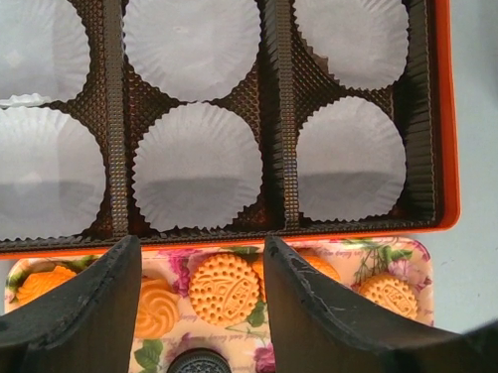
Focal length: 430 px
Want the paper cup at (x=15, y=44) closer to the image centre? Push it from which side, left or right? left
Which way would a fan aimed from the orange cookie at (x=223, y=283) at the paper cup at (x=15, y=44) push the air, right or left as seen by the camera? left
In a coordinate system for this image where y increases upward, would the orange cookie at (x=223, y=283) get a higher y value than the paper cup at (x=15, y=44)? no
If this photo were turned upside down, which would then appear higher in it: the paper cup at (x=15, y=44) or the orange cookie at (x=223, y=283)? the orange cookie
